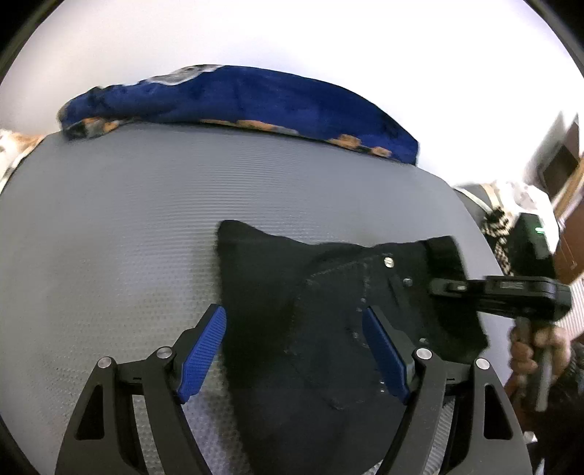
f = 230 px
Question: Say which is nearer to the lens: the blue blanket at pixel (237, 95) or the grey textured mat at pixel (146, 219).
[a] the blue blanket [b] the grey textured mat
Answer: [b]

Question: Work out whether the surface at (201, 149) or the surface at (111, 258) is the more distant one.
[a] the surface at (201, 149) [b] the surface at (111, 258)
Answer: [a]

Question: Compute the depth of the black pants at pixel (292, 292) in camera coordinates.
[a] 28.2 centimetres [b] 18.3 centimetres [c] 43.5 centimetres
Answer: [b]

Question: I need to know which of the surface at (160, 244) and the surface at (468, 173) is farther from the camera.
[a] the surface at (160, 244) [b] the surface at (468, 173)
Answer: [b]

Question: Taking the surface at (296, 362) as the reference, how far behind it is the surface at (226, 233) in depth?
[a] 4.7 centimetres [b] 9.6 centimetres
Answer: [a]

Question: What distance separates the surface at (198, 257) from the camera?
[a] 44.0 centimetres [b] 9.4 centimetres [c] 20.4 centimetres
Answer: [c]

